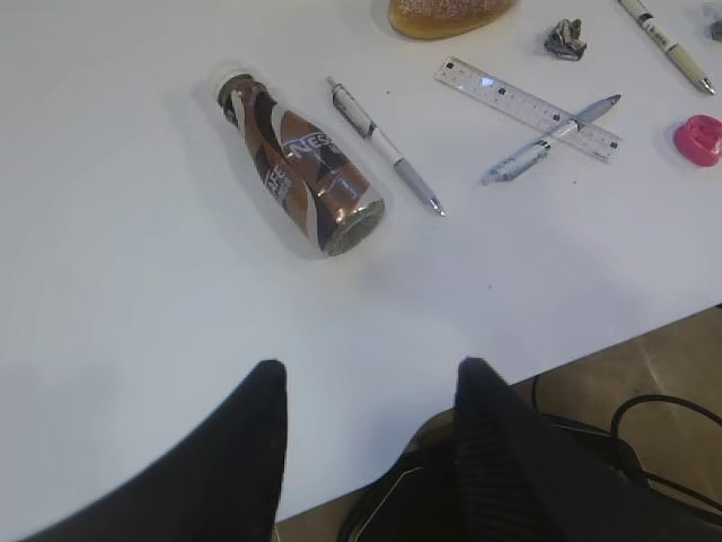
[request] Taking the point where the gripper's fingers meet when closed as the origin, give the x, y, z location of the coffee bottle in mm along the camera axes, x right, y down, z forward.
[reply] (-20, -62, 242)
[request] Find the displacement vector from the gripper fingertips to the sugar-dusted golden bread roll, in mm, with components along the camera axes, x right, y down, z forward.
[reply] (49, -220, 332)
